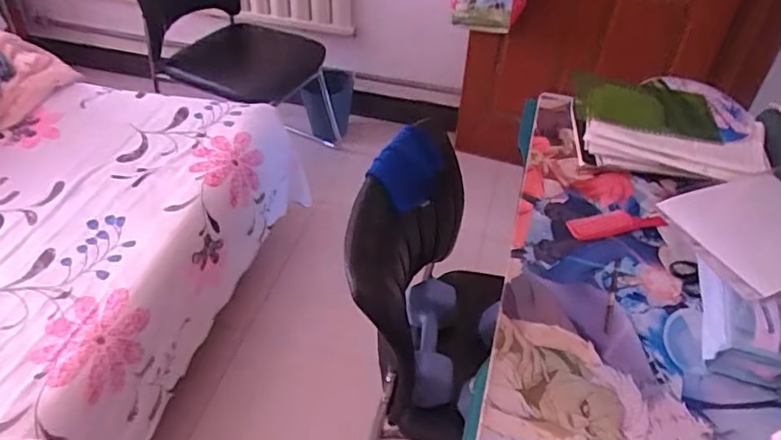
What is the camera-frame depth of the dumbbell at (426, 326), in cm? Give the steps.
Edges: (431, 277), (431, 408)
Real size parallel to the image plane ≈ 24.3 cm
Apparent size = 408 - 277 = 131 px
Focal length ≈ 580 px
Distance from the camera = focal length * real size / apparent size = 580 * 24.3 / 131 = 107.6 cm
